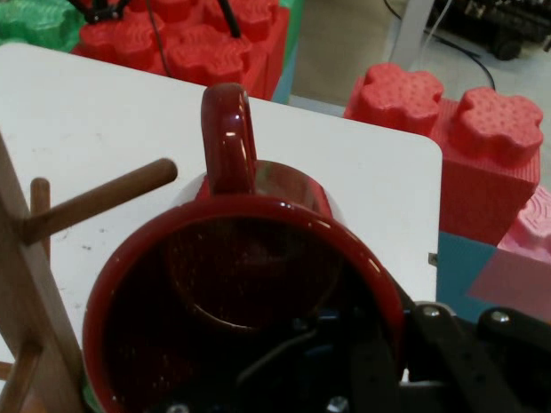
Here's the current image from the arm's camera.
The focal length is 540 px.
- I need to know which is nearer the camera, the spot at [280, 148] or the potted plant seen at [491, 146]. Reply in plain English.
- This image doesn't seem to have a potted plant in it.
- How far back from the lens is the spot at [393, 320]? Reply in plain English.
- Looks like 0.14 m.
- At what distance from the camera does the spot at [332, 238] appear? Reply in plain English.
- Depth: 0.14 m.
- Work out how far the spot at [135, 146] is from the wooden peg seen at [99, 199]. Reply in plain English.
- The distance is about 0.42 m.
